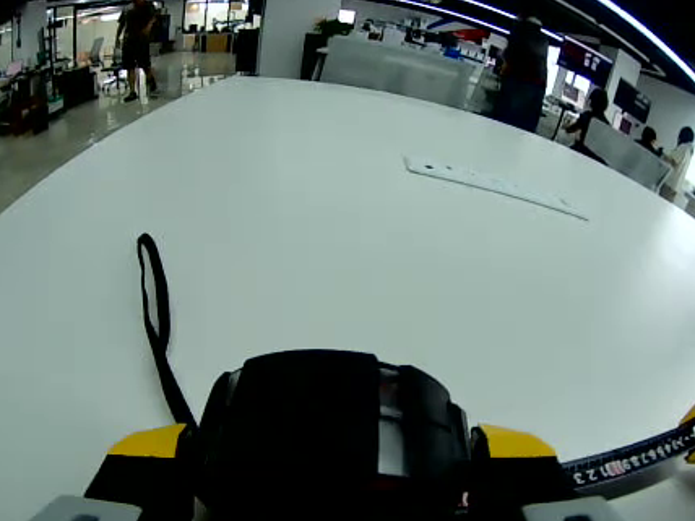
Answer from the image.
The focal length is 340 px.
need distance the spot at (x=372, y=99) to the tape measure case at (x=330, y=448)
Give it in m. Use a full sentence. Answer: The spot at (x=372, y=99) and the tape measure case at (x=330, y=448) sit about 0.821 m from each other.
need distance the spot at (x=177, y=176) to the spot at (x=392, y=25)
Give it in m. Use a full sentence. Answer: The spot at (x=177, y=176) and the spot at (x=392, y=25) sit about 6.228 m from each other.
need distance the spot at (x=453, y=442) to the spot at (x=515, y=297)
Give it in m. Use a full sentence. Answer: The spot at (x=453, y=442) and the spot at (x=515, y=297) sit about 0.199 m from each other.
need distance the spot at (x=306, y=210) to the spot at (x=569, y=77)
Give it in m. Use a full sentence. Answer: The spot at (x=306, y=210) and the spot at (x=569, y=77) sit about 4.006 m from each other.
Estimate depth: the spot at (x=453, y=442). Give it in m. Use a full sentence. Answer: The camera sees the spot at (x=453, y=442) at a depth of 0.078 m.
